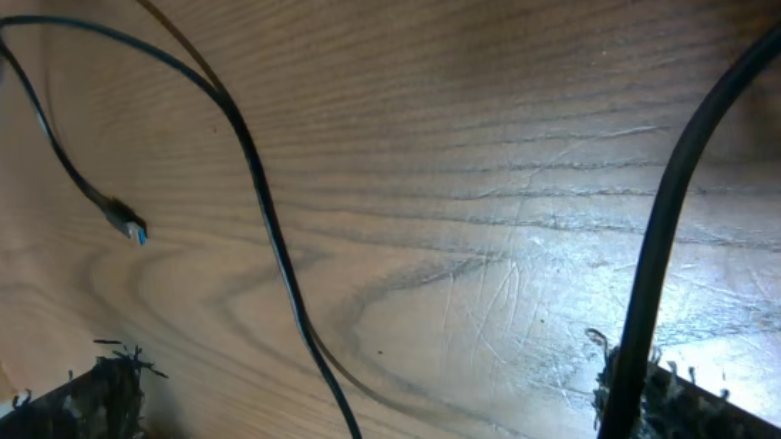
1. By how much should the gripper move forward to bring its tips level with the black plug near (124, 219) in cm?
21.7 centimetres
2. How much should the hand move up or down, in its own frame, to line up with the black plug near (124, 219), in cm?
down 5.3 centimetres
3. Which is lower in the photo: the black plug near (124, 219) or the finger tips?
the finger tips
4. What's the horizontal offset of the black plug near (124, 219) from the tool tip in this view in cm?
left 16.2 centimetres
